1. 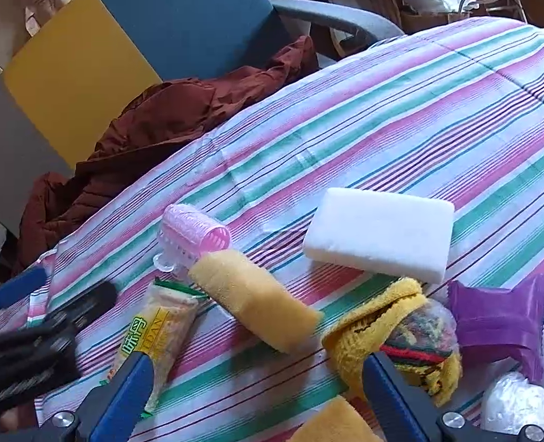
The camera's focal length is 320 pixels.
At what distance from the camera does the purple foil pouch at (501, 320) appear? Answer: I'd say 12.3 cm.
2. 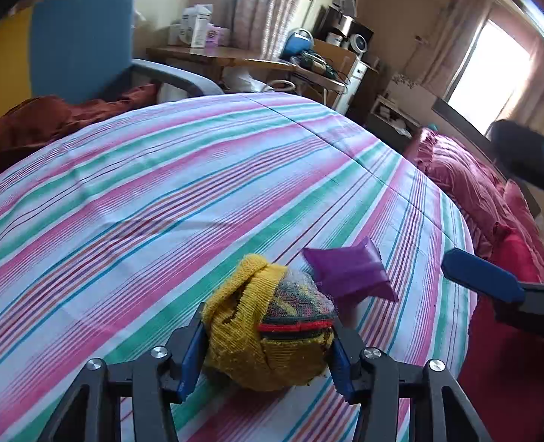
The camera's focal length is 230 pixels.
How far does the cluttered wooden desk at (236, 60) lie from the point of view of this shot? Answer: Approximately 68.7 cm.
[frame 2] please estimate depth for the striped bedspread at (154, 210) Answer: About 16.8 cm.
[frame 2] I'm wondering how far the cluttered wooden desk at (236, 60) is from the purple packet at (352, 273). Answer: Around 85.3 cm, point to point.
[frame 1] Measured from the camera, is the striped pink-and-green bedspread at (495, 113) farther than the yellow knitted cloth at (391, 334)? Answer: yes
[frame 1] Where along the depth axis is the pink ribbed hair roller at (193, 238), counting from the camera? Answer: Maybe 25.0 cm.
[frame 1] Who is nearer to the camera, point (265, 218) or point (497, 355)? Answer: Point (497, 355), by the look of it.
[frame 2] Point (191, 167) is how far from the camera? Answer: Roughly 21.7 cm from the viewpoint.
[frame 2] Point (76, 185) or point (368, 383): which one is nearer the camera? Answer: Point (368, 383) sits closer.
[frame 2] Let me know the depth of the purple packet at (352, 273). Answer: Maybe 14.0 cm.
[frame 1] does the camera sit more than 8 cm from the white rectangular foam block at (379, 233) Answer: yes
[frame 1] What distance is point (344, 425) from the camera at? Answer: Around 10.8 cm.
